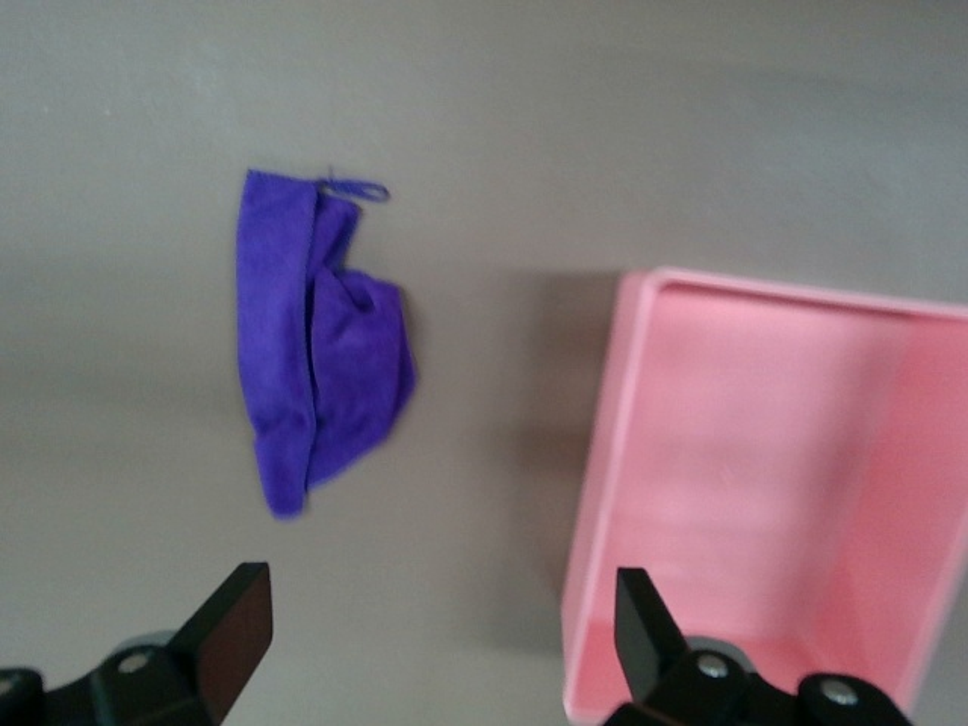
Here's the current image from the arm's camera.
Viewed through the wrist-mounted camera, the cloth at (327, 378) is displaced vertically from the gripper's boresight by 0.021 meters up.
The lateral offset of the cloth at (327, 378) from the gripper fingertips is 0.100 meters to the left.
The side offset from the fingertips to the pink bin at (778, 460) works out to 0.243 meters to the right.
Measured along the approach axis, the fingertips are short of the cloth at (327, 378) by 0.256 meters.
